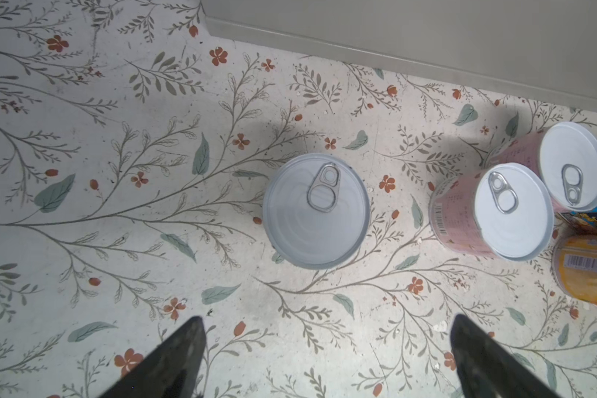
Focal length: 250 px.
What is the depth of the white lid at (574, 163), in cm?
21.3
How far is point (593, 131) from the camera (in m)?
0.31
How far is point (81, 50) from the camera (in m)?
0.21
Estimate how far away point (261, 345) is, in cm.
21.0
